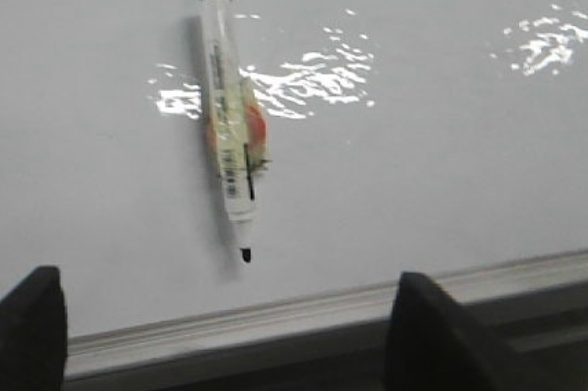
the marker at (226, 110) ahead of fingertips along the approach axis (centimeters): 20
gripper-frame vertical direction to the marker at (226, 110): down
